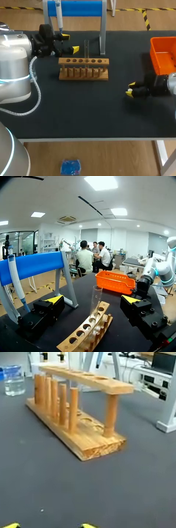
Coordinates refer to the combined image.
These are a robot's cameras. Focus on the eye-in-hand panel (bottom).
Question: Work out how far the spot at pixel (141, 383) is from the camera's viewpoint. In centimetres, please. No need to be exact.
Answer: That's 312 cm.

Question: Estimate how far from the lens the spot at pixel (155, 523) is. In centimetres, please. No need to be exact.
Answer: Depth: 14 cm.

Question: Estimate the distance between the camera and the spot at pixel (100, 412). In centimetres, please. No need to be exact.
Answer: 37 cm.

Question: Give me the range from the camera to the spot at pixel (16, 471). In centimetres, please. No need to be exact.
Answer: It's roughly 18 cm from the lens.

